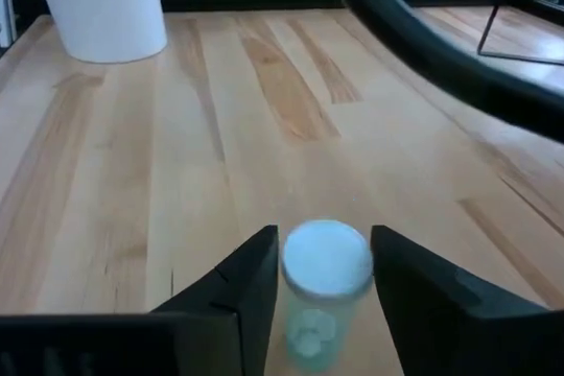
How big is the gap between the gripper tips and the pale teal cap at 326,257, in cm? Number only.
1.2

